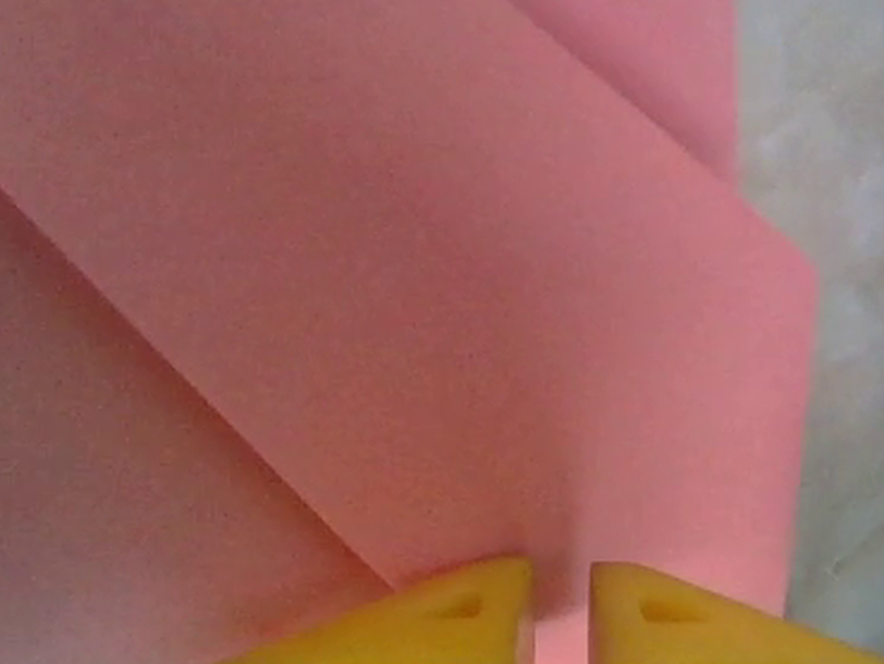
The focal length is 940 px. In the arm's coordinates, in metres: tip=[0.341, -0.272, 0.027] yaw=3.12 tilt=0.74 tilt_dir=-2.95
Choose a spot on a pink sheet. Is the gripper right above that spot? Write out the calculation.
Pink sheet: at (457, 290)
Going straight down, the gripper lands at: (541, 590)
Offset right in the image ≈ -0.009 m
Offset up in the image ≈ 0.034 m
Image right, in the arm's axes = (cos(yaw), sin(yaw)) = (cos(3.12), sin(3.12)) = (-1.000, 0.022)
Image up, in the arm's axes = (-sin(yaw), cos(yaw)) = (-0.022, -1.000)
Move = offset right × image right + offset up × image up = -0.009 × (-1.000, 0.022) + 0.034 × (-0.022, -1.000) = (0.008, -0.034) m
Goal = tip + move = (0.341, -0.272) + (0.008, -0.034) = (0.349, -0.306) m
Length of the move = √(0.008² + (-0.034)²) = 0.035 m
Lined up (within 0.02 m)? 0.035 ≥ 0.02, so no
